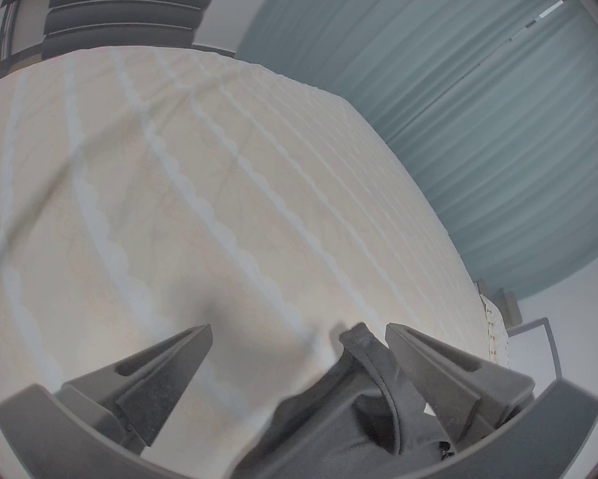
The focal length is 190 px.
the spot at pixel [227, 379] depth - 101 millimeters.
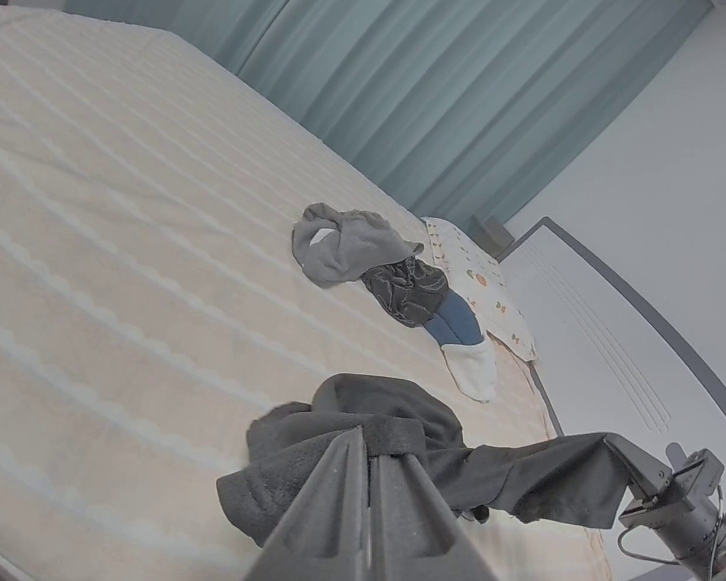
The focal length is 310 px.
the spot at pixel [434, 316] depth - 658 millimeters.
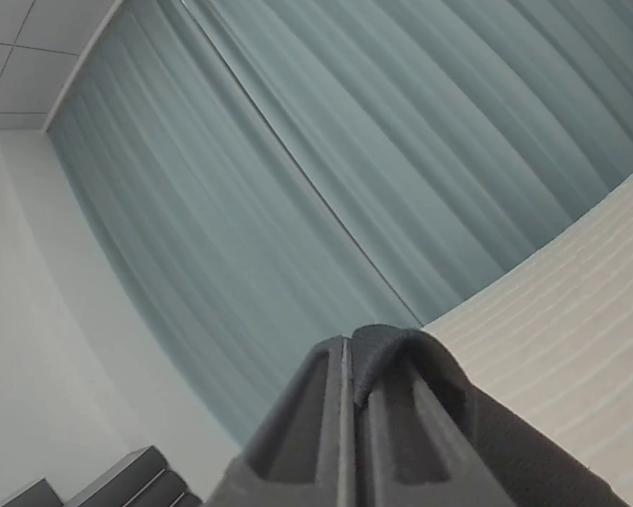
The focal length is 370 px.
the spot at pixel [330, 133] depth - 1615 millimeters.
